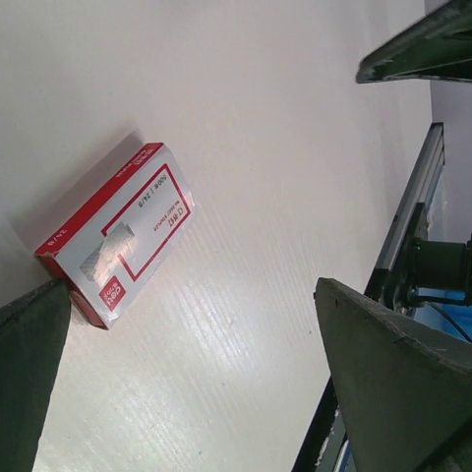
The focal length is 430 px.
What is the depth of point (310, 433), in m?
0.349
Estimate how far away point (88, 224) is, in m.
0.147
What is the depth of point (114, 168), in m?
0.170
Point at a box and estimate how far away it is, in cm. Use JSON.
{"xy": [105, 251], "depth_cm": 15.3}
